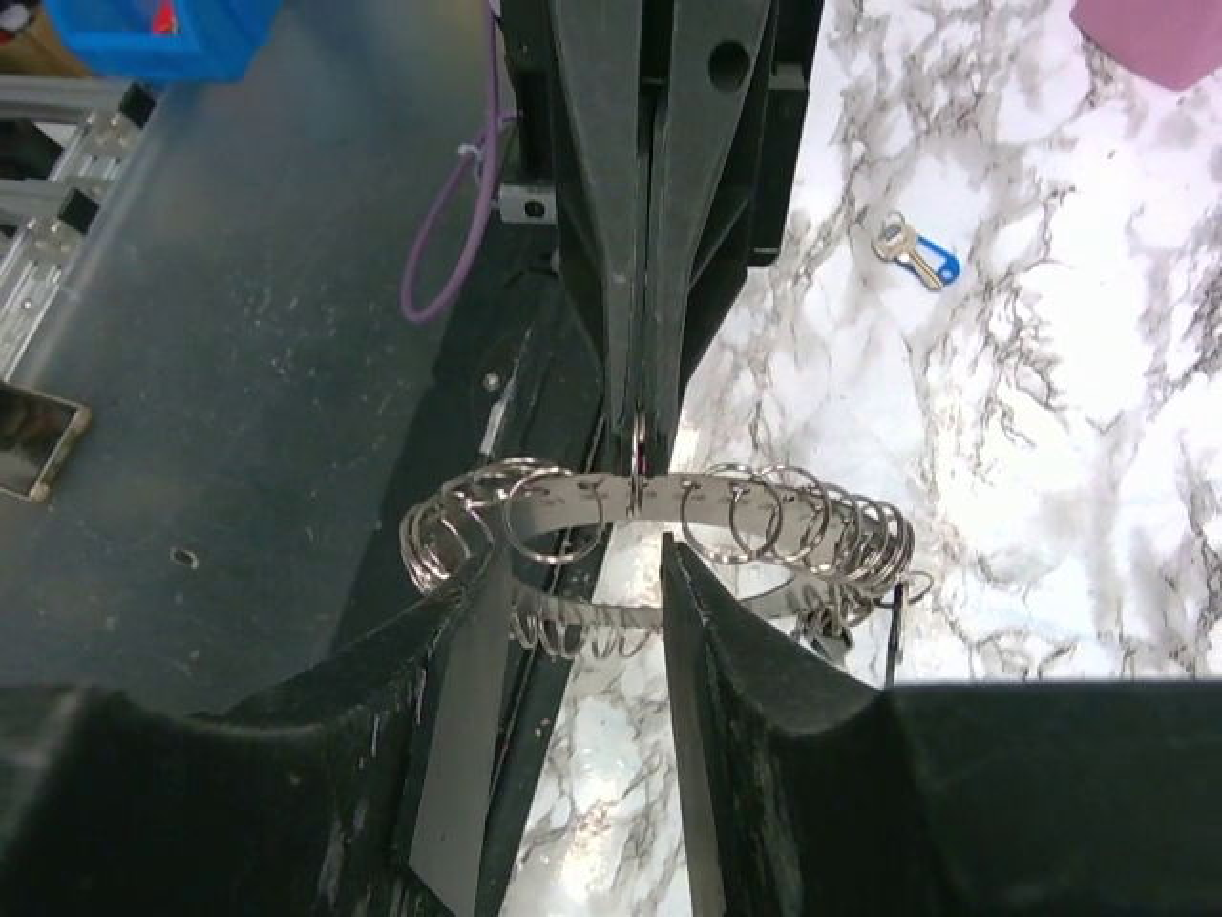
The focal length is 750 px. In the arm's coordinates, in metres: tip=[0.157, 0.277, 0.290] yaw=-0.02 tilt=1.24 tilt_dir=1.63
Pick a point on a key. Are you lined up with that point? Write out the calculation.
Key: pixel (898, 243)
Going straight down, the gripper lands at: (716, 678)
Error right in the picture ≈ 0.127 m
Error up in the picture ≈ 0.256 m
Picture right, in the arm's axes = (cos(yaw), sin(yaw)) = (cos(-0.02), sin(-0.02)) = (1.000, -0.020)
Picture up, in the arm's axes = (-sin(yaw), cos(yaw)) = (0.020, 1.000)
Move = error right * picture right + error up * picture up = 0.127 * (1.000, -0.020) + 0.256 * (0.020, 1.000) = (0.132, 0.253) m
Goal = tip + move = (0.157, 0.277) + (0.132, 0.253) = (0.289, 0.530) m
Distance to move = sqrt(0.132^2 + 0.253^2) = 0.285 m
Lined up (within 0.02 m)? 0.285 >= 0.02, so no
